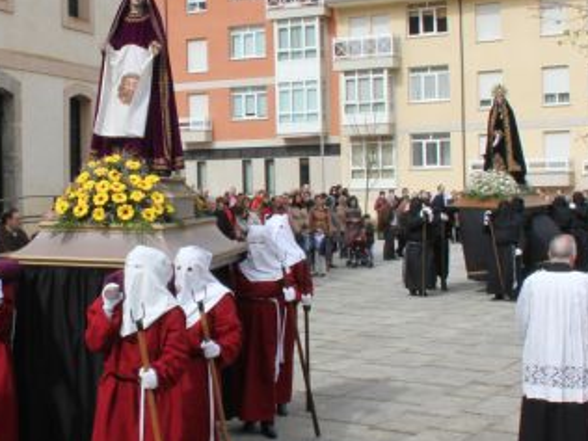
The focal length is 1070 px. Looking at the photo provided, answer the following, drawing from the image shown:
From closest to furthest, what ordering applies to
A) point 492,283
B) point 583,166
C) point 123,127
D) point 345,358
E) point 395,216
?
point 123,127 < point 345,358 < point 492,283 < point 395,216 < point 583,166

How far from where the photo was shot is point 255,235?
31.3ft

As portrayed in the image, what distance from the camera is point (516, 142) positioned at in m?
21.0

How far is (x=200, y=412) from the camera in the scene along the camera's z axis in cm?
689

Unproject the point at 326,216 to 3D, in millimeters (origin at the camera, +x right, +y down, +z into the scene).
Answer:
(716, -83, 24713)

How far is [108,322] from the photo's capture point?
6571mm

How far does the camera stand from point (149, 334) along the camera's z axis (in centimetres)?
663

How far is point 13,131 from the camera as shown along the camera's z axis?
20.3 m

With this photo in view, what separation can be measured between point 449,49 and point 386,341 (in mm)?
33350

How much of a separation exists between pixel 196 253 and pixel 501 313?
11.6m

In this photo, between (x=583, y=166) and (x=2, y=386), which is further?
(x=583, y=166)

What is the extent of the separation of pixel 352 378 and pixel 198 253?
5.50m

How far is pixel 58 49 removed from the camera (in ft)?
71.0

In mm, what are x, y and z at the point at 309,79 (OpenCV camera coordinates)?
(673, -6421, 49311)

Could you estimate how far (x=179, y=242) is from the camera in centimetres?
813

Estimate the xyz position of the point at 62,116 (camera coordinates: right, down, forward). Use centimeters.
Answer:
(-478, -216, 2182)

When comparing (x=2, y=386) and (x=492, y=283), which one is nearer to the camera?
(x=2, y=386)

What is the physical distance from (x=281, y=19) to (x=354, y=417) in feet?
132

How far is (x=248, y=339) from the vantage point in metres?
9.32

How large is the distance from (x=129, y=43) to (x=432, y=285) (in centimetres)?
1279

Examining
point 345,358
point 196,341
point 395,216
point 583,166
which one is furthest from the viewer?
point 583,166

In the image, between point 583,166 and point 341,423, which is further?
point 583,166

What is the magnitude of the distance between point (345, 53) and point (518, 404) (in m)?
38.2
